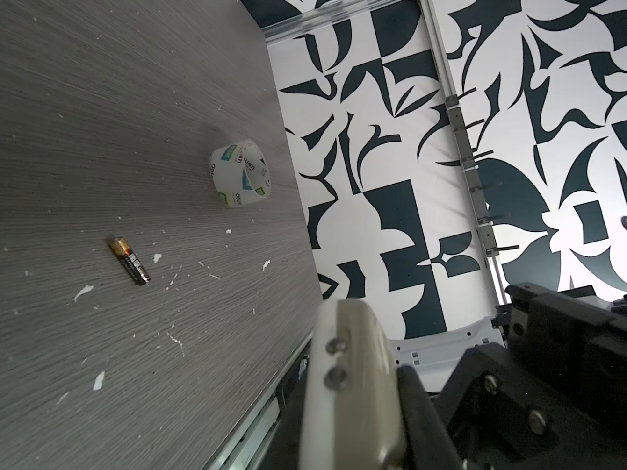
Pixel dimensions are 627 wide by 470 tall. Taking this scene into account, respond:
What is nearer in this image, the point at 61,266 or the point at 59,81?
the point at 61,266

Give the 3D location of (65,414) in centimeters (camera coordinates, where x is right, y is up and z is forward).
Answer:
(-15.5, -10.5, 23.4)

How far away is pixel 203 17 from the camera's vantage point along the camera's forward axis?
20.43 inches

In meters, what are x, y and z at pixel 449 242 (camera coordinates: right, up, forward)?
(0.363, -0.017, 0.793)

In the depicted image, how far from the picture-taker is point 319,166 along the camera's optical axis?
873 millimetres

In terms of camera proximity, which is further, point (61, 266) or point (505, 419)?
point (61, 266)

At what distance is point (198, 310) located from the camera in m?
0.370

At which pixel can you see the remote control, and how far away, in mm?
[348, 400], 65 mm

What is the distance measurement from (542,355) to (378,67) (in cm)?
84.8

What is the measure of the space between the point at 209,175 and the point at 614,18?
3.364ft

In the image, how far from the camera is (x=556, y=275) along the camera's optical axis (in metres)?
0.726

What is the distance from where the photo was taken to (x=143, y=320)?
0.990 ft

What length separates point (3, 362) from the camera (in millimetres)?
209

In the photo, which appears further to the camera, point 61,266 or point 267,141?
point 267,141

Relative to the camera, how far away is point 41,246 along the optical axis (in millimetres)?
237

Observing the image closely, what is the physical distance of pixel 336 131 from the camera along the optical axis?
33.69 inches

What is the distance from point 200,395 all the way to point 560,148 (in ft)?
2.942

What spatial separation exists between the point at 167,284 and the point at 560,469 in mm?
326
